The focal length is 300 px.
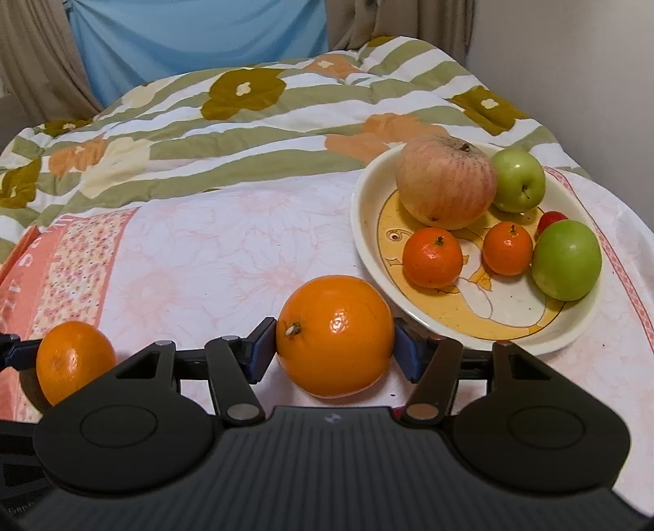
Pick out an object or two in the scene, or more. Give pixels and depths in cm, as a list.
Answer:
- big red-yellow apple [447,181]: 17.3 cm
- cream plate [361,228]: 18.7 cm

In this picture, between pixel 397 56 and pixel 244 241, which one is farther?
pixel 397 56

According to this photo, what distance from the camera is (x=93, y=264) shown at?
8.75 inches

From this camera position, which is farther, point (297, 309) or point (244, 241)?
point (244, 241)

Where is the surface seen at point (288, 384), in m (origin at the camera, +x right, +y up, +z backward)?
(-0.024, -0.075, -0.161)

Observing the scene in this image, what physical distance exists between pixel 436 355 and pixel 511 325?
0.118 meters

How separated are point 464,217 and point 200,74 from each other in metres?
1.006

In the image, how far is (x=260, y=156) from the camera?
59.3cm

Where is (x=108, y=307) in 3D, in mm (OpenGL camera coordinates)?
(-179, -45, -194)

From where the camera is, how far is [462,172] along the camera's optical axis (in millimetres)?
170

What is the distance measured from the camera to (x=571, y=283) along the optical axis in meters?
0.147

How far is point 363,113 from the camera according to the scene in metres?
0.670

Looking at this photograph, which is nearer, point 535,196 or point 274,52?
point 535,196

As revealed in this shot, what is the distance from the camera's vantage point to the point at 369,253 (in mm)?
173

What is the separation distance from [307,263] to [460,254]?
0.103 m

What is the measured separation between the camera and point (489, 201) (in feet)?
0.600

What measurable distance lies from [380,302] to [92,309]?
0.756 feet

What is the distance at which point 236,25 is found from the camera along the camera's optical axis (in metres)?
1.008
